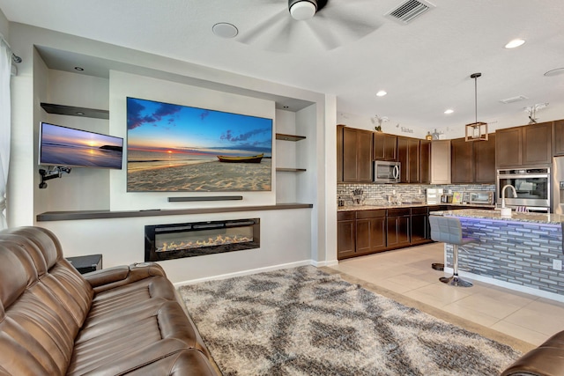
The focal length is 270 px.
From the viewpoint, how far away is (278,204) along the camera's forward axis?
14.3 ft

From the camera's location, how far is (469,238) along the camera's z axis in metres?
3.57

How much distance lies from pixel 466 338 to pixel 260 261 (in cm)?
260

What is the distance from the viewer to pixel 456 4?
7.39ft

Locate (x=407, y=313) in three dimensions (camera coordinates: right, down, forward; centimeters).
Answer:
(124, 123, 263)

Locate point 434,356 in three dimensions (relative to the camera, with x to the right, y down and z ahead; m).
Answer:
(1.11, 1.22, 1.94)

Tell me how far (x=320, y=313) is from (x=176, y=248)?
1988 mm

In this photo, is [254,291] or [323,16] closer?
[323,16]

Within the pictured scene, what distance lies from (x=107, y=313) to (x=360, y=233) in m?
4.13

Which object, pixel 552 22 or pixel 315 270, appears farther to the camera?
pixel 315 270

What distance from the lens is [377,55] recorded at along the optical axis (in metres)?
3.12

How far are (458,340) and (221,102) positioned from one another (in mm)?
3789

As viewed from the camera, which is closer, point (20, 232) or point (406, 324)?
point (20, 232)

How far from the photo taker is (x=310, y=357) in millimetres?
1948

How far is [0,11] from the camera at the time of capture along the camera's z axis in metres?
2.37

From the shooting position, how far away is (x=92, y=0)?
2246 mm

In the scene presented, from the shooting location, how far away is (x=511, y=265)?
3.39m

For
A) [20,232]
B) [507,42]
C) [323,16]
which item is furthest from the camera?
[507,42]

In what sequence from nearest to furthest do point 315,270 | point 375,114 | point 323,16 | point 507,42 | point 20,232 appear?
point 20,232, point 323,16, point 507,42, point 315,270, point 375,114

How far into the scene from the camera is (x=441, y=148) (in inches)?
258

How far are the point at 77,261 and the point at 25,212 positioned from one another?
0.73 m

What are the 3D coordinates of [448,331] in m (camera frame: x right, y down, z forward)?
(1.43, 1.23, 2.29)

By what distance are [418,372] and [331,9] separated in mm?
2834
